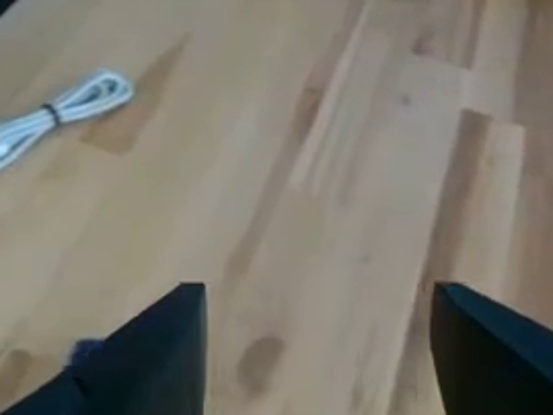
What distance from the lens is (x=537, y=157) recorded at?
1.398 feet

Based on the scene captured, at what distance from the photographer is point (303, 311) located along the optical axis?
340mm

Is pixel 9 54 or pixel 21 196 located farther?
pixel 9 54

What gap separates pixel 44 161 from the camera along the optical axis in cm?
37.9

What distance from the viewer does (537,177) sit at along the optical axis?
16.34 inches

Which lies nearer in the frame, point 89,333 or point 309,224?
point 89,333

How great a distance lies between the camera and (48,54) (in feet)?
1.414

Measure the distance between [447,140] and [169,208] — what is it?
182 mm

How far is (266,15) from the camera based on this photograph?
0.482m

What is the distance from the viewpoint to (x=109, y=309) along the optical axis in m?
0.329

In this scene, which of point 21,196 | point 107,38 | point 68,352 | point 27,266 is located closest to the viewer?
point 68,352

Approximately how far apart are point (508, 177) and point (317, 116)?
12.4 cm

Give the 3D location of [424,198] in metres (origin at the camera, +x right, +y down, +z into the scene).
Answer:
(0.087, -0.006, 0.395)

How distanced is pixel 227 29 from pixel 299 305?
0.722 feet

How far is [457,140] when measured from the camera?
0.427m

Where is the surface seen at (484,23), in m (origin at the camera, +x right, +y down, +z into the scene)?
(0.158, -0.140, 0.506)

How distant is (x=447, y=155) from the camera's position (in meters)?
0.418

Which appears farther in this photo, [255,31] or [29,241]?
[255,31]

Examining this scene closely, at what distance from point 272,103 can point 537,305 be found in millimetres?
197

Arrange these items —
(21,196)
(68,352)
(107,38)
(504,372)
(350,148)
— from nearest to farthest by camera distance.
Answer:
(504,372), (68,352), (21,196), (350,148), (107,38)

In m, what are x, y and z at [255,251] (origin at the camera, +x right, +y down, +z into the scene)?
(-0.011, 0.023, 0.359)

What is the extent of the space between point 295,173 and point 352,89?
0.087 m

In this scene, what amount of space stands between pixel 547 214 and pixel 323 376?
17.7 centimetres
